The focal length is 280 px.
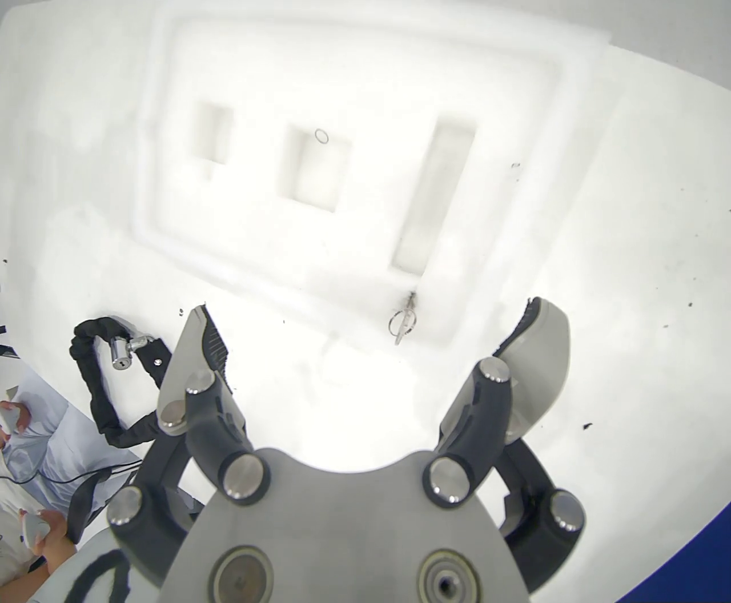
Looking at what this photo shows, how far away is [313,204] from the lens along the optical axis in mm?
195

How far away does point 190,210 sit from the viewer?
22.2 centimetres

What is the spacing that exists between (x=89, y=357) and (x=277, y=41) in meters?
0.458

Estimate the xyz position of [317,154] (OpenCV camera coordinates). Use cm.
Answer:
(-2.8, -9.3, 18.6)

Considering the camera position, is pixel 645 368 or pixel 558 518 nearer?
pixel 558 518

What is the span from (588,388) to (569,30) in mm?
229

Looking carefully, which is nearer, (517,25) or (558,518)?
(558,518)

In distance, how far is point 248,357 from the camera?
0.288 m

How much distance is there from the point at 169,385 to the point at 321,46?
0.208m

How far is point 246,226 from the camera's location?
21.2 centimetres

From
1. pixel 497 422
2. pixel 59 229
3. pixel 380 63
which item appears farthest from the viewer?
pixel 59 229

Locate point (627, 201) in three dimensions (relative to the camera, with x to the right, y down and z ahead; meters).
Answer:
(0.175, -0.058, 0.165)

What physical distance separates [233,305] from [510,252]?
25.2cm

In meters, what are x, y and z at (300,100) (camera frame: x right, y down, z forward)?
(-0.040, -0.129, 0.181)

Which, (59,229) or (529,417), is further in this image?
(59,229)

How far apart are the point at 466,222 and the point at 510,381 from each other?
11.2 centimetres

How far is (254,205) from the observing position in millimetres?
207

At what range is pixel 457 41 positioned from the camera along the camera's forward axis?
0.145 meters

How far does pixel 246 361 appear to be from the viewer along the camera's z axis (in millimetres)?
290

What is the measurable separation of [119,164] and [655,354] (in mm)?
521

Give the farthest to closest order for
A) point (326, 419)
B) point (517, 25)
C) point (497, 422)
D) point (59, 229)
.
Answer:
point (59, 229) → point (326, 419) → point (517, 25) → point (497, 422)

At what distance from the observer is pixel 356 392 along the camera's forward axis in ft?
0.846

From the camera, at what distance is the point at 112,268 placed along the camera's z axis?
0.325 meters
